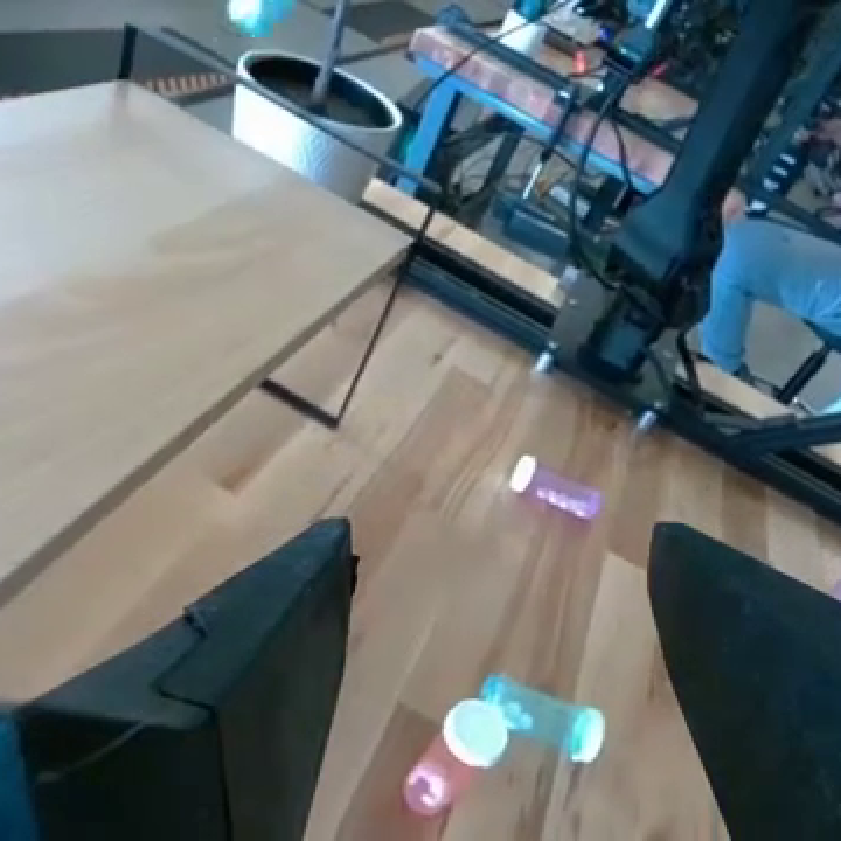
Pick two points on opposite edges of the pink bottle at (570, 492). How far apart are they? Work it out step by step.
Actual span ≈ 6.8 cm
Edge pixels: (515, 470), (602, 505)
Span in pixels = √((602 − 515)² + (505 − 470)²) = 94 px
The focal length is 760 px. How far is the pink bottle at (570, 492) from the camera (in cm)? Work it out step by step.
Depth = focal length × actual span / span in pixels = 760 × 6.8 / 94 = 55.0 cm
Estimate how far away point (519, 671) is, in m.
0.423
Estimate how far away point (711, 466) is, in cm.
68.1
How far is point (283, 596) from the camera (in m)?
0.078
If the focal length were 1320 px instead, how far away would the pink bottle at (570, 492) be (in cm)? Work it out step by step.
Depth = focal length × actual span / span in pixels = 1320 × 6.8 / 94 = 95.5 cm
